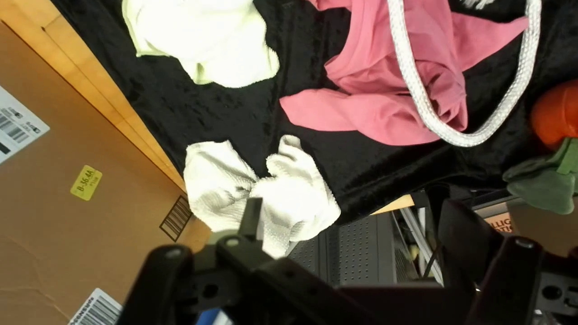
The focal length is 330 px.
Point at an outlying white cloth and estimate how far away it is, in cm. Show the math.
Position in the image: (300, 208)
Edges: (227, 140), (287, 247)
Size in the image = √((287 − 227)² + (247 − 140)²) = 123 px
Physical size ≈ 17.8 cm
Distance = focal length × physical size ÷ size in the image = 330 × 17.8 ÷ 123 = 47.8 cm
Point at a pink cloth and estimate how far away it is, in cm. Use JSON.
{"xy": [454, 39], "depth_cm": 33.8}
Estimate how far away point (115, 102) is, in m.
0.495
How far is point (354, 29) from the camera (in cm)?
32.7
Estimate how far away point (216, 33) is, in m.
0.349
